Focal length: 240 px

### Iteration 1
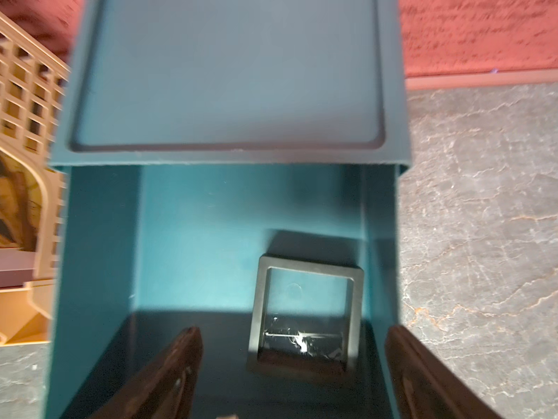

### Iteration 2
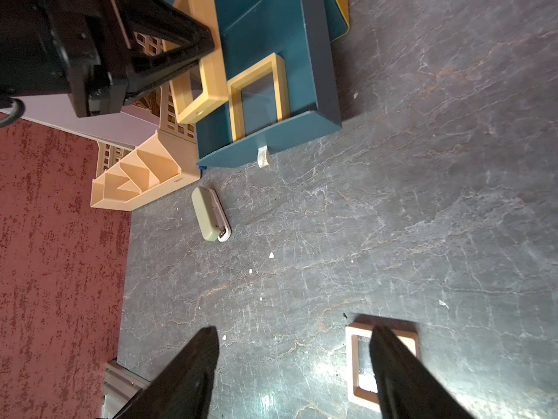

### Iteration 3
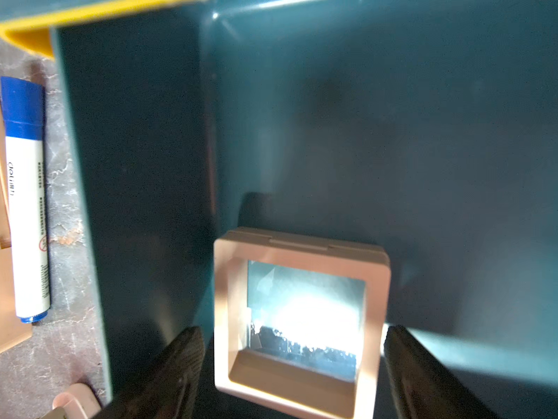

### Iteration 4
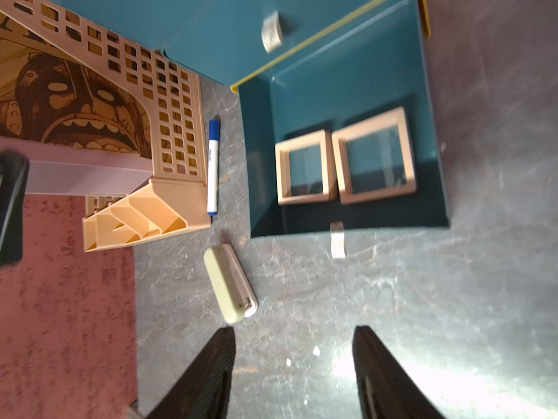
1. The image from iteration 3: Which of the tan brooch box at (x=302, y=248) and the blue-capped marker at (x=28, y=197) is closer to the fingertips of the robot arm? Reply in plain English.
The tan brooch box is closer.
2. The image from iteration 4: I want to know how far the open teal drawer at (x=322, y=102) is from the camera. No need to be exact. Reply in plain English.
27 cm or so.
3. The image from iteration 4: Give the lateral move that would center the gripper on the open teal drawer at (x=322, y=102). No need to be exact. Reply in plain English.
Looks like 4 cm to the right.
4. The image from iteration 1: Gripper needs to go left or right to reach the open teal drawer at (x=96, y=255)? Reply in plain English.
Should be left.
